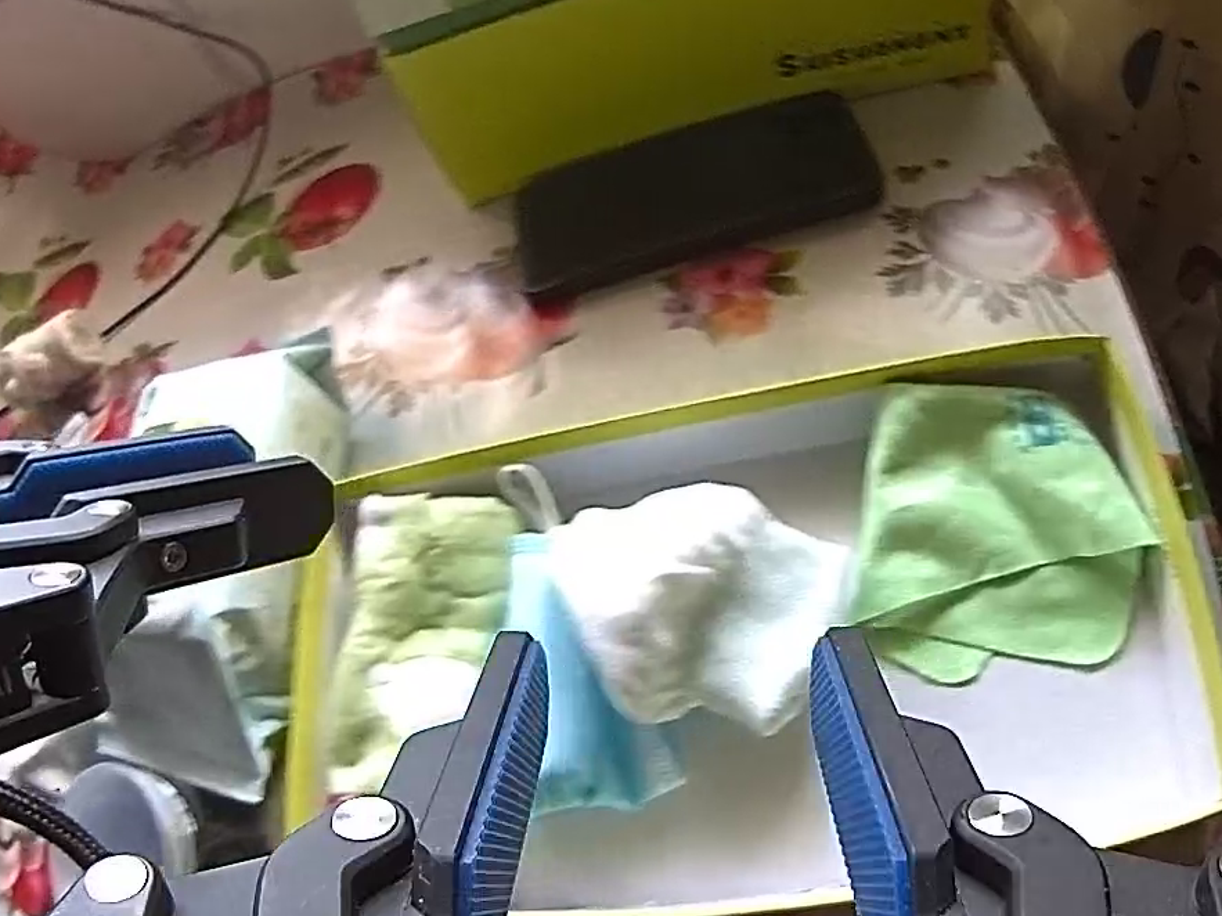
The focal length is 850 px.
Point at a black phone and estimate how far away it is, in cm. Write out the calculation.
Location: (703, 206)
Endpoints: (516, 248), (869, 142)
Size in pixels = sqrt((869 - 516)^2 + (248 - 142)^2) = 369 px
Actual size ≈ 16.3 cm
Distance = focal length * actual size / size in pixels = 850 * 16.3 / 369 = 37.5 cm
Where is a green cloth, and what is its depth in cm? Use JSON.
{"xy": [992, 533], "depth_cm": 24.5}
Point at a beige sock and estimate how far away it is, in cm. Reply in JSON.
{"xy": [44, 353], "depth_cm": 41.0}
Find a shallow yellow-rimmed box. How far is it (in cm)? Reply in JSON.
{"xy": [1175, 693], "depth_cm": 21.1}
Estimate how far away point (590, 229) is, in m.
0.365
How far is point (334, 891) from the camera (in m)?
0.067
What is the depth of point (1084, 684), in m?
0.225
